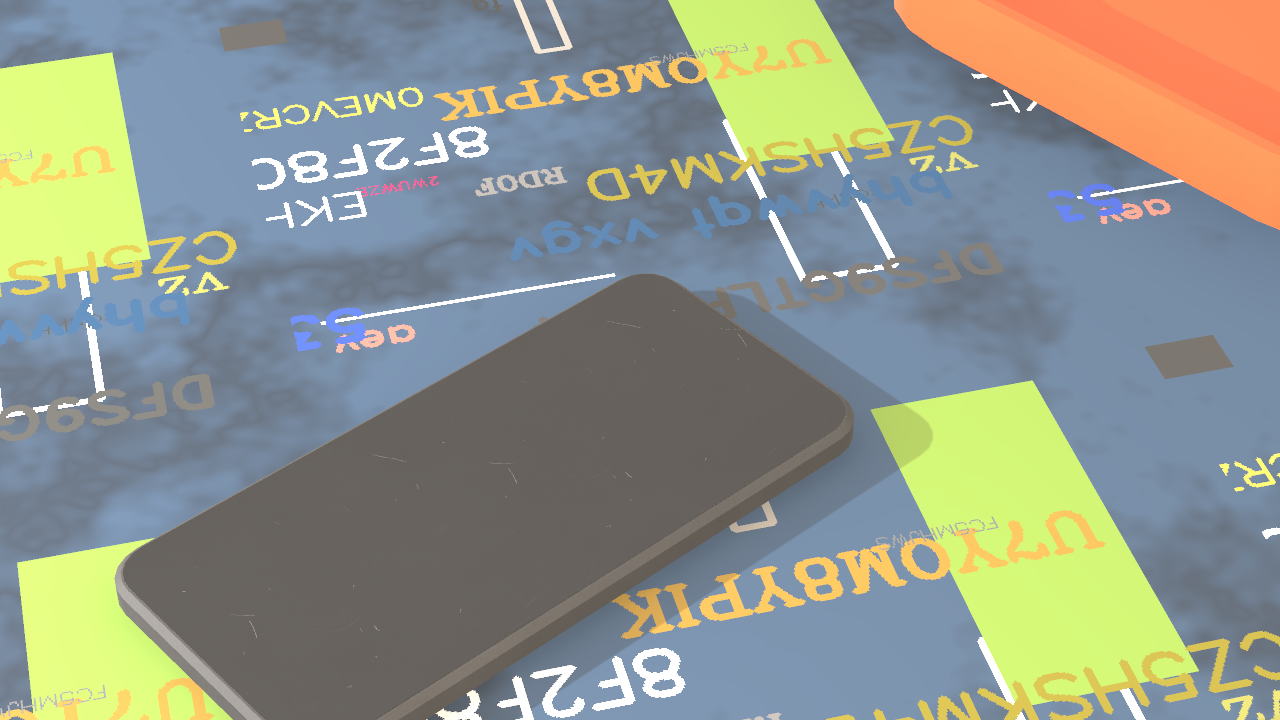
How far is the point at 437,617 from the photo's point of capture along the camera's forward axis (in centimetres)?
54.4

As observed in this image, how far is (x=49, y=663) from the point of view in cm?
54.6

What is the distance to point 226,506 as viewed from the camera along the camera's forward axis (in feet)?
1.871

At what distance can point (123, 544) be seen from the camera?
1.881ft

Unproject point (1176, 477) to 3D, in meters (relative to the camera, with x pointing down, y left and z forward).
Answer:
(0.027, -0.122, 0.588)

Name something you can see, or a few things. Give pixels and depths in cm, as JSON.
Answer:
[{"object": "phone", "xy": [483, 511], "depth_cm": 56.9}]

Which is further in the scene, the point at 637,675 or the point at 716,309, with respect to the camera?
the point at 716,309

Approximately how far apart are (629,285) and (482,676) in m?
0.128

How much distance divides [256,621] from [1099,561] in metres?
0.183

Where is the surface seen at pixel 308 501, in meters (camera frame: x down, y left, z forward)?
(0.031, 0.073, 0.571)

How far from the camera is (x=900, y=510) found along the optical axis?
22.84 inches

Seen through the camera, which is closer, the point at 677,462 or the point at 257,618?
the point at 257,618

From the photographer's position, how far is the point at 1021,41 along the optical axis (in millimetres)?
695

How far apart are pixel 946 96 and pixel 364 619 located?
24.8cm

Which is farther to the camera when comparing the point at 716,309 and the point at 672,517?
the point at 716,309

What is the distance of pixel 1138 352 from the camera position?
621 mm

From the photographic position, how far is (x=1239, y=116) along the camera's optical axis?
0.690 m

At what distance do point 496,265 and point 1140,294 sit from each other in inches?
6.30
